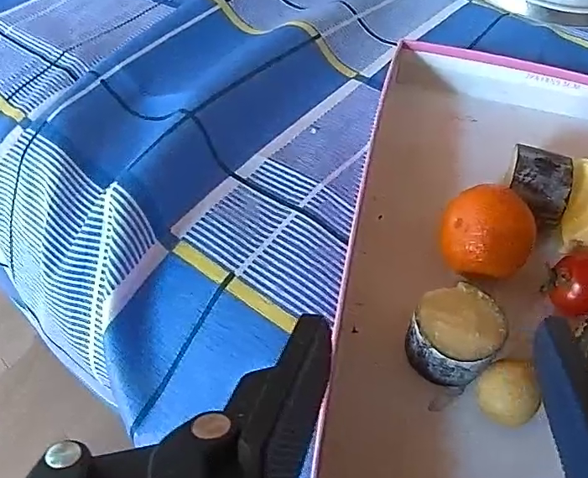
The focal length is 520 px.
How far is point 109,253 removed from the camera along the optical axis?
0.695 ft

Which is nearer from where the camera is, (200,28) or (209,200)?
(209,200)

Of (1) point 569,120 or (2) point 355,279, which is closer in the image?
(2) point 355,279

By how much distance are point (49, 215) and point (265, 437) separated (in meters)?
0.20

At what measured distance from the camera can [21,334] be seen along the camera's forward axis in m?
0.82

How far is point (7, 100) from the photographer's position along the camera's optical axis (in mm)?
299

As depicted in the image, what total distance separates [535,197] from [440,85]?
111 mm

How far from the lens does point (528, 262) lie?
0.692 feet

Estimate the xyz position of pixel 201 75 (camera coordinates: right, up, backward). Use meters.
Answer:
(-0.059, 0.096, -0.297)

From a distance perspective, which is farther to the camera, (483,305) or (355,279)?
(355,279)

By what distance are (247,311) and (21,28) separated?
325 mm

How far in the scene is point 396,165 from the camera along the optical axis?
249 mm

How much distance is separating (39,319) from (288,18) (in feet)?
0.83

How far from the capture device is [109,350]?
20.4 centimetres

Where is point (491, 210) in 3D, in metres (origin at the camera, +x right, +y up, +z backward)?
(0.074, 0.010, -0.184)

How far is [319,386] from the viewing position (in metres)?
0.10

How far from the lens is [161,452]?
0.08m
